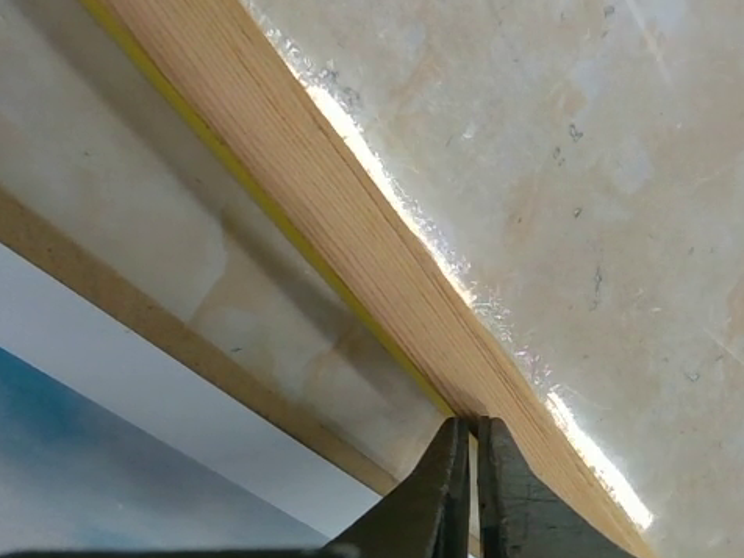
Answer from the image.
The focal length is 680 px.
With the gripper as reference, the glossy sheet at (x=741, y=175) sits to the right.
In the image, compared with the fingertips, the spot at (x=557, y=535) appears lower.
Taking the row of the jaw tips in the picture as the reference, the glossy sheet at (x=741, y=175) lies above it.
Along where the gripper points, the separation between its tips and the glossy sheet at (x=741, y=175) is 81 millimetres.
